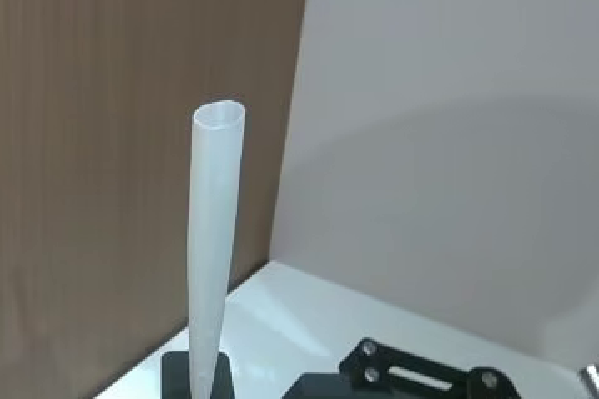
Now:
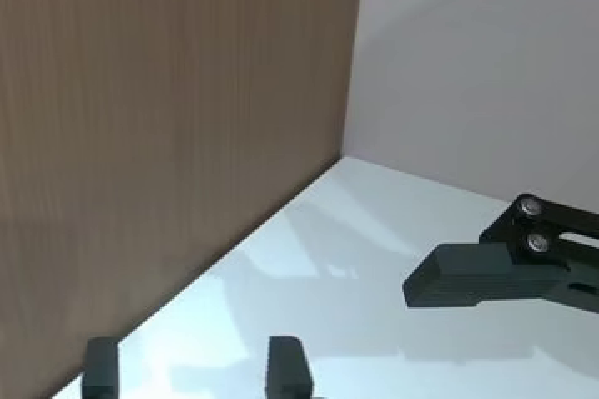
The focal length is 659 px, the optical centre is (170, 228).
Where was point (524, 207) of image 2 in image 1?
[365, 348]
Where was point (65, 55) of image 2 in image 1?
[30, 175]
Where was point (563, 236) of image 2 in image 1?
[390, 370]
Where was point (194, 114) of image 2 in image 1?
[137, 223]
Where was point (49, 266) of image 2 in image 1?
out of view
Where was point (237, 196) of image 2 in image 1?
[172, 295]
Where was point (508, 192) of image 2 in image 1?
[412, 304]
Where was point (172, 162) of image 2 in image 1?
[115, 265]
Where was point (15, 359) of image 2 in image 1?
out of view
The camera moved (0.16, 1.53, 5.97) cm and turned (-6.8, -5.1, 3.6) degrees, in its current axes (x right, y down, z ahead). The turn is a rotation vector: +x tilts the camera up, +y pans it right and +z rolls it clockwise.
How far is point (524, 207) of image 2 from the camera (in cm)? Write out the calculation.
In image 1: (365, 348)
Lens distortion: small
With the camera's turn undone = (365, 348) rotated by (6.8, 5.1, -3.6) degrees = (432, 257)
Shift in x = 432 - 524 = -92 px
Pixels from centre = 432 - 170 = 262 px
Depth = (focal length * move right - pixels from centre * move ahead) / shift = (659 * 0.16 - 262 * 5.97) / (-92) = (105.44 - 1564.14) / (-92) = -1458.7 / (-92) = 15.9 cm
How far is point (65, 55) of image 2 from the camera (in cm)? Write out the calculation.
In image 1: (30, 175)
Lens distortion: small
With the camera's turn undone = (30, 175) rotated by (6.8, 5.1, -3.6) degrees = (83, 104)
Shift in y = 104 - 55 = 49 px
Pixels from centre = 104 - 228 = -124 px
Depth = (focal length * move down - pixels from centre * move ahead) / shift = (659 * 1.53 - (-124) * 5.97) / 49 = (1008.27 - (-740.28)) / 49 = 1748.55 / 49 = 35.7 cm
